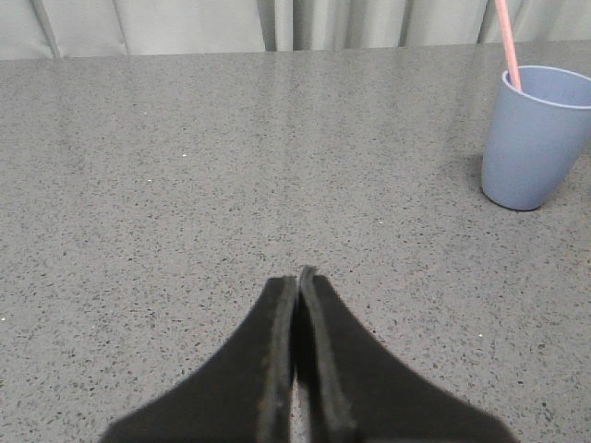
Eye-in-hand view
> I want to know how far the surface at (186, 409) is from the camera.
around 6.2 centimeters
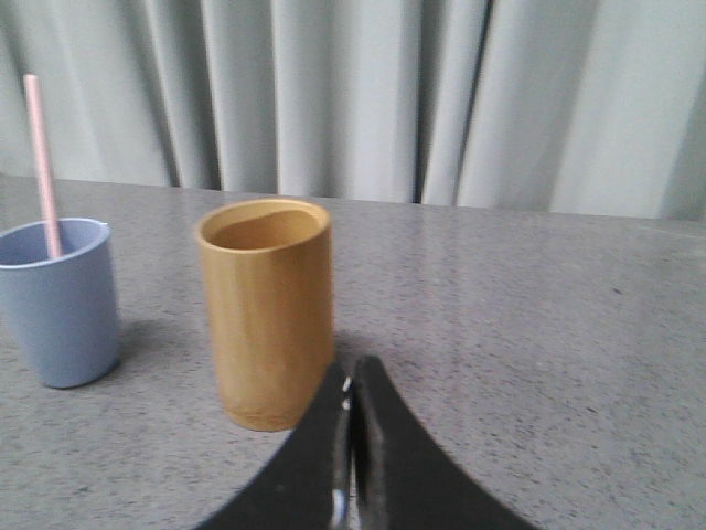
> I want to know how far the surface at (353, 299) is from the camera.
around 49.1 centimeters
